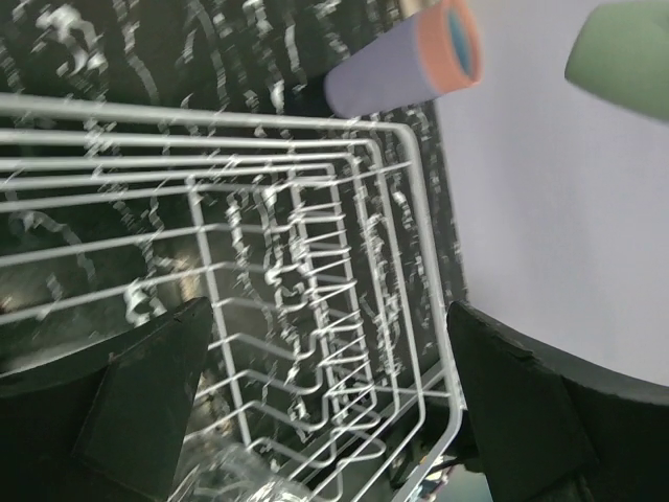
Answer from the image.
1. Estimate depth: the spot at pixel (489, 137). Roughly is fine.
740 mm.
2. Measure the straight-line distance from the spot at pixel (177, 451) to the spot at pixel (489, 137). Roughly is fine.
754 mm.
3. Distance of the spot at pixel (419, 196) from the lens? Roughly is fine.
393 mm.
